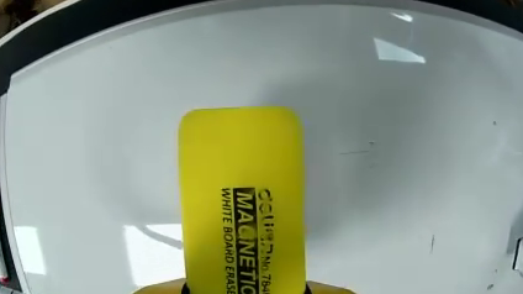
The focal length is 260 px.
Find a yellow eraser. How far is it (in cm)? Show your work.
Location: (242, 153)
Opposite edges: (184, 236), (303, 231)
Size in the image = √((303 − 184)² + (236 − 231)²) = 119 px
Physical size ≈ 4.3 cm
Distance = focal length × physical size ÷ size in the image = 260 × 4.3 ÷ 119 = 9.4 cm
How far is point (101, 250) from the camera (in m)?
0.20
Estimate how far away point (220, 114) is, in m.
0.09
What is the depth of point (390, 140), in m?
0.19
